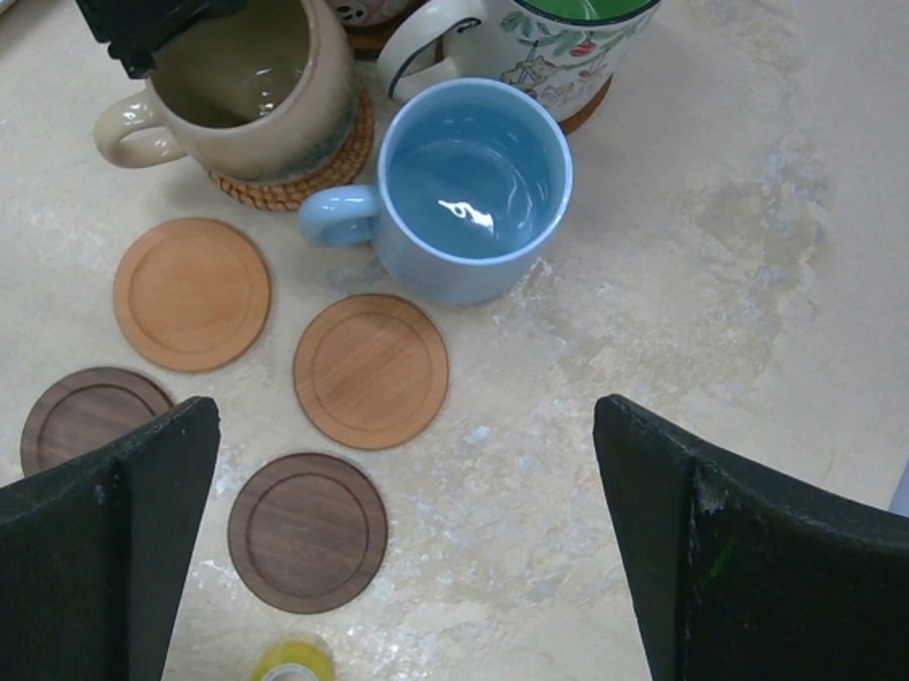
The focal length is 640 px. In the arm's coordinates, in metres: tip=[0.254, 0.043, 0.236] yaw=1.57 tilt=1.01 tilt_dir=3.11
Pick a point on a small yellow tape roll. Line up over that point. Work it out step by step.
Small yellow tape roll: at (293, 678)
Spot straight below the gripper: (390, 411)
Gap right in the image ≈ -0.054 m
Gap up in the image ≈ -0.149 m
Image right, in the arm's axes = (cos(yaw), sin(yaw)) = (cos(1.57), sin(1.57)) = (0.001, 1.000)
Image up, in the arm's axes = (-sin(yaw), cos(yaw)) = (-1.000, 0.001)
Move = gap right · image right + gap up · image up = -0.054 · (0.001, 1.000) + (-0.149) · (-1.000, 0.001) = (0.149, -0.054) m
Target = tip + move = (0.254, 0.043) + (0.149, -0.054) = (0.403, -0.011) m
Distance to move = √(0.149² + (-0.054)²) = 0.158 m
Lined up before the move (within 0.02 m)? 0.158 ≥ 0.02, so no
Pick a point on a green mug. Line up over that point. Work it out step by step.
Green mug: at (537, 16)
Spot straight below the gripper: (390, 411)
Gap right in the image ≈ 0.060 m
Gap up in the image ≈ 0.167 m
Image right, in the arm's axes = (cos(yaw), sin(yaw)) = (cos(1.57), sin(1.57)) = (0.001, 1.000)
Image up, in the arm's axes = (-sin(yaw), cos(yaw)) = (-1.000, 0.001)
Move = gap right · image right + gap up · image up = 0.060 · (0.001, 1.000) + 0.167 · (-1.000, 0.001) = (-0.167, 0.060) m
Target = tip + move = (0.254, 0.043) + (-0.167, 0.060) = (0.087, 0.103) m
Distance to move = √((-0.167)² + 0.060²) = 0.177 m
Lined up before the move (within 0.02 m)? 0.177 ≥ 0.02, so no
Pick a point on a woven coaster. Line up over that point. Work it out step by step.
Woven coaster: at (279, 198)
Spot straight below the gripper: (390, 411)
Gap right in the image ≈ -0.067 m
Gap up in the image ≈ 0.125 m
Image right, in the arm's axes = (cos(yaw), sin(yaw)) = (cos(1.57), sin(1.57)) = (0.001, 1.000)
Image up, in the arm's axes = (-sin(yaw), cos(yaw)) = (-1.000, 0.001)
Move = gap right · image right + gap up · image up = -0.067 · (0.001, 1.000) + 0.125 · (-1.000, 0.001) = (-0.125, -0.067) m
Target = tip + move = (0.254, 0.043) + (-0.125, -0.067) = (0.129, -0.024) m
Distance to move = √((-0.125)² + (-0.067)²) = 0.142 m
Lined up before the move (within 0.02 m)? 0.142 ≥ 0.02, so no
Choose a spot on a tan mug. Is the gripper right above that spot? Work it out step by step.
Tan mug: at (249, 93)
Spot straight below the gripper: (390, 411)
Gap right in the image ≈ -0.082 m
Gap up in the image ≈ 0.181 m
Image right, in the arm's axes = (cos(yaw), sin(yaw)) = (cos(1.57), sin(1.57)) = (0.001, 1.000)
Image up, in the arm's axes = (-sin(yaw), cos(yaw)) = (-1.000, 0.001)
Move = gap right · image right + gap up · image up = -0.082 · (0.001, 1.000) + 0.181 · (-1.000, 0.001) = (-0.181, -0.082) m
Target = tip + move = (0.254, 0.043) + (-0.181, -0.082) = (0.073, -0.039) m
Distance to move = √((-0.181)² + (-0.082)²) = 0.199 m
Lined up (within 0.02 m)? 0.199 ≥ 0.02, so no
